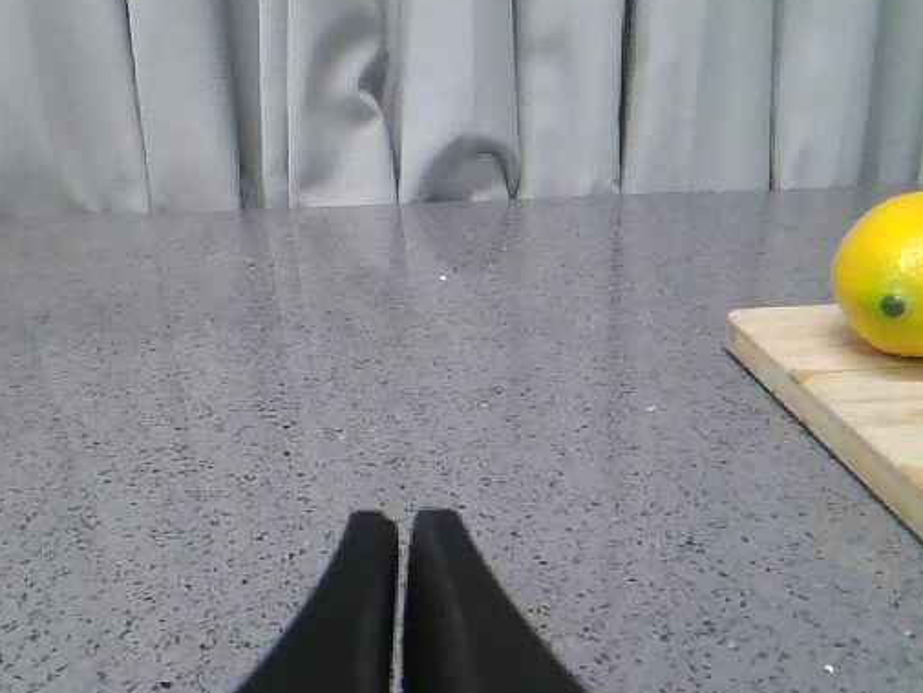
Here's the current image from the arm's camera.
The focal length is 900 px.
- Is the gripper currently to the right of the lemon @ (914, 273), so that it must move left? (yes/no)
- no
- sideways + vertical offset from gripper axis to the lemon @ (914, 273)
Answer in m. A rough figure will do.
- 0.19 metres right / 0.03 metres down
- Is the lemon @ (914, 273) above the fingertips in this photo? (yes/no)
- yes
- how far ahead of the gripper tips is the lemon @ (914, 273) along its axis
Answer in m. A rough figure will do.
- approximately 0.21 metres
